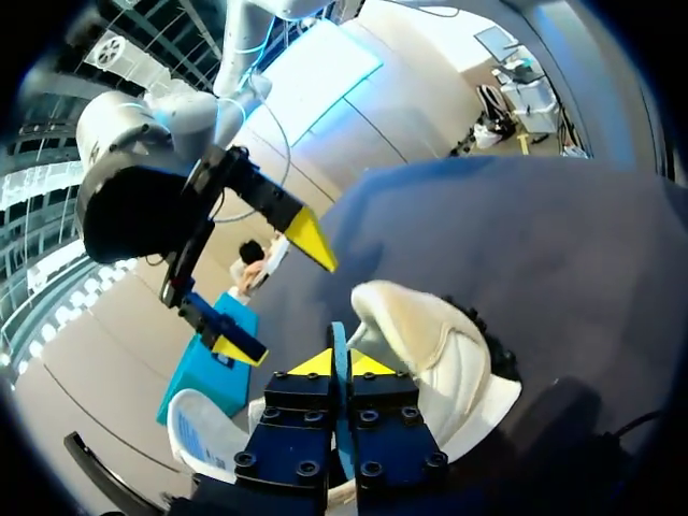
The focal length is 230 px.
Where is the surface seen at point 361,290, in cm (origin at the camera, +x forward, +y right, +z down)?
(10.0, 0.9, 1.2)

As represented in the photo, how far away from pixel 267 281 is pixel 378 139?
1668mm

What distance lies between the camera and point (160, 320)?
66.69 inches

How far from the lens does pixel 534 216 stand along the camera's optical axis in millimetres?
168

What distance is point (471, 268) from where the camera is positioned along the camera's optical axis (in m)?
0.206

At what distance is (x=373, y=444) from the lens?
0.167 feet

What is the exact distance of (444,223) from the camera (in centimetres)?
28.9

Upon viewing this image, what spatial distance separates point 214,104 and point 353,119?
1.874 m

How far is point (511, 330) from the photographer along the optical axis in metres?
0.134

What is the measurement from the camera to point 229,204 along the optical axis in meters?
2.156

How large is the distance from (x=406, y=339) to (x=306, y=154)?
2.131 m

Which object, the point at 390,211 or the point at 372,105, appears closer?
the point at 390,211

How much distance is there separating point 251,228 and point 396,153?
5.533ft

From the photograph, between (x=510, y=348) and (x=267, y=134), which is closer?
(x=510, y=348)

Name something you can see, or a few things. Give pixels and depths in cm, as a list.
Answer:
- shoe (431, 344): 7.9 cm

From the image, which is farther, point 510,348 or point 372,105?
point 372,105

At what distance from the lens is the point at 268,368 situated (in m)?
0.400

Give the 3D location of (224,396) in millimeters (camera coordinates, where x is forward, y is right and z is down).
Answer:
(340, -227, 255)
